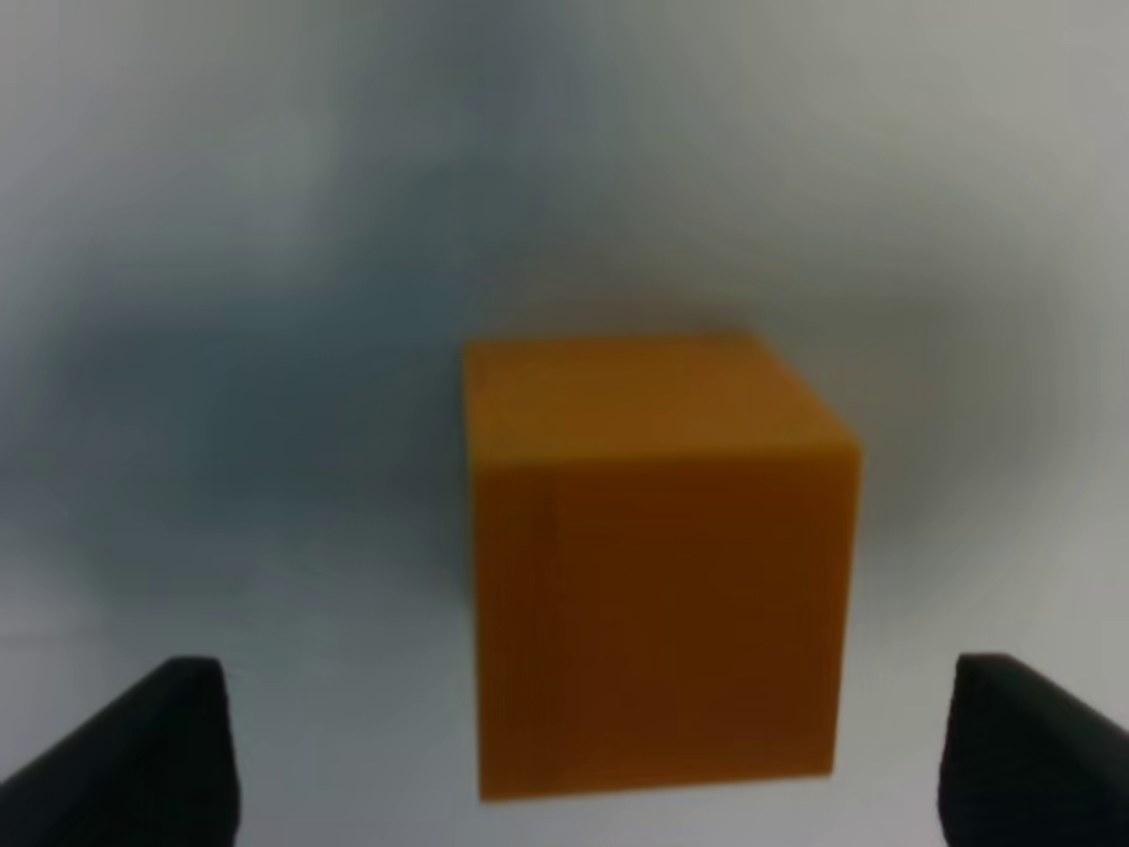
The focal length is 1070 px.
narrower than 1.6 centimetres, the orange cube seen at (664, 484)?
Nope.
